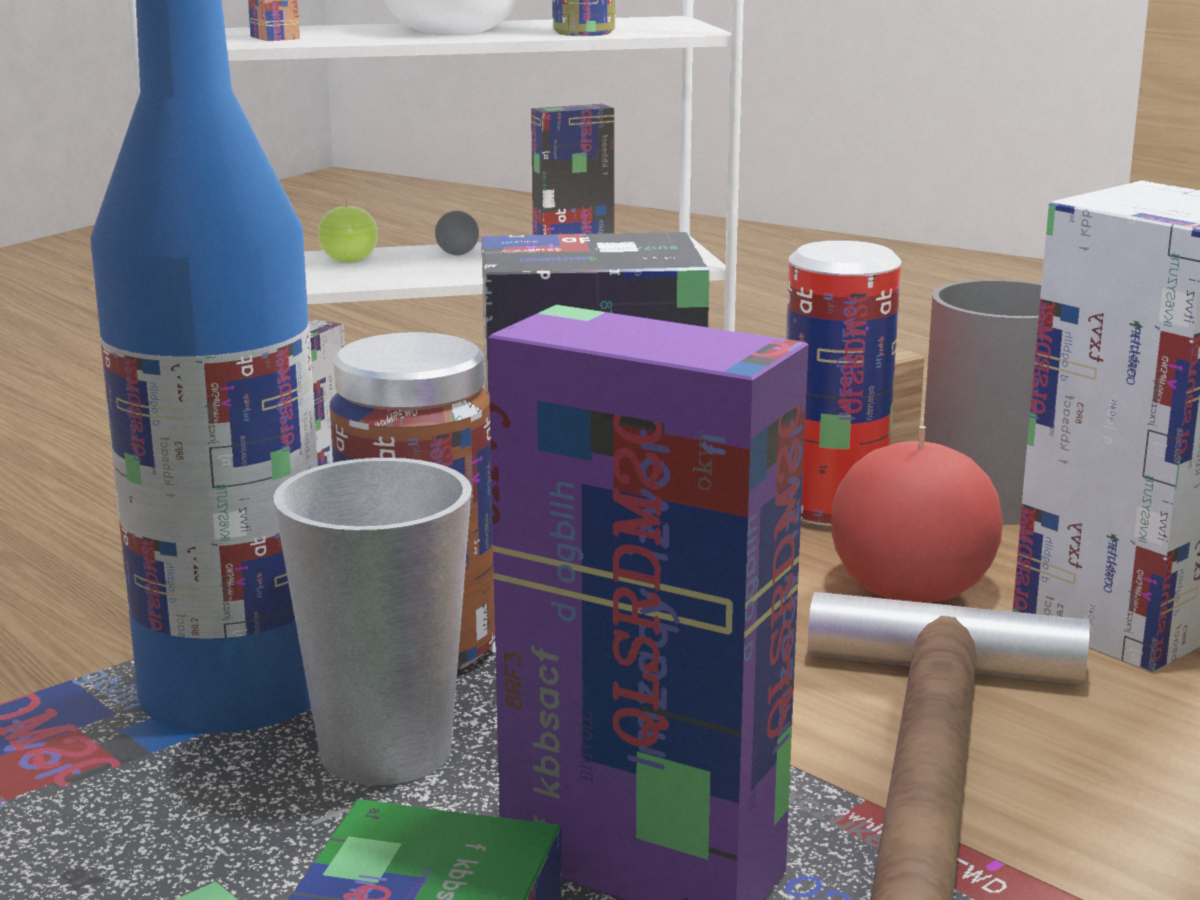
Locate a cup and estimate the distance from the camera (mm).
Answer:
[378,609], 593 mm

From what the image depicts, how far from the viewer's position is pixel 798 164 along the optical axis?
4.619 m

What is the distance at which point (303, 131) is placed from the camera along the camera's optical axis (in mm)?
5348

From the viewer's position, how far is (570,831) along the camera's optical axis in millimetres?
560

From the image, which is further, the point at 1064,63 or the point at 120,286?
the point at 1064,63

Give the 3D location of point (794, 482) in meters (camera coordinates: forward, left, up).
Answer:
(0.519, -0.058, -0.010)

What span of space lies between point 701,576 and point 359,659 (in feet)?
0.502

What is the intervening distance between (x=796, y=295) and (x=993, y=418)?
115mm

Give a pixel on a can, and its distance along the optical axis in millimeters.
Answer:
[843, 359], 813 millimeters

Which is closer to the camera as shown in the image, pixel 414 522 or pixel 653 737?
pixel 653 737

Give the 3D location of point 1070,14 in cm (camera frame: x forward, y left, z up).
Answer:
(412.1, -112.0, 103.7)

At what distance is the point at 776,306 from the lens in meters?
3.913

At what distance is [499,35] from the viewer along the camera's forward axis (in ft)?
6.293

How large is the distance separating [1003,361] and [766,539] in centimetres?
35.6

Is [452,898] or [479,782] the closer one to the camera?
[452,898]

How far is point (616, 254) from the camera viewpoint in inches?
28.12

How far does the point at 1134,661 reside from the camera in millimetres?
710

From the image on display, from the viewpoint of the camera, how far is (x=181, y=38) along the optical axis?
59.5 centimetres

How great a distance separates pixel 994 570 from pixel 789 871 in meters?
0.271
